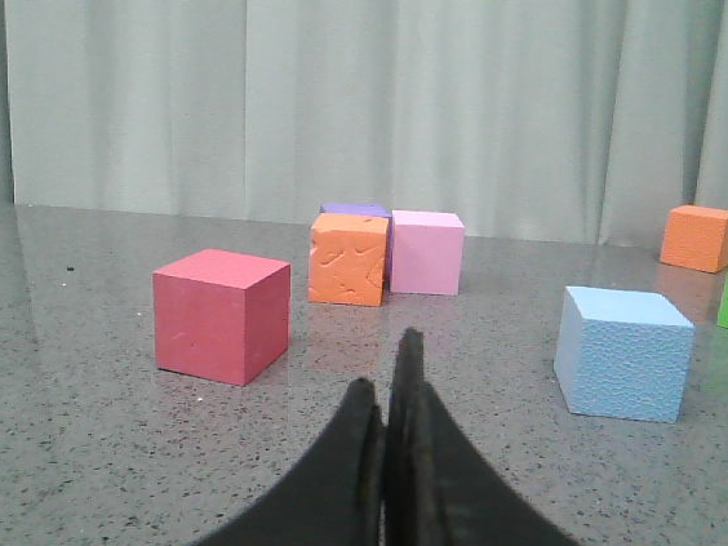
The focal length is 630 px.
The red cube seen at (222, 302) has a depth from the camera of 35.7 cm.
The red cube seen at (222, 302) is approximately 8.0 cm in width.
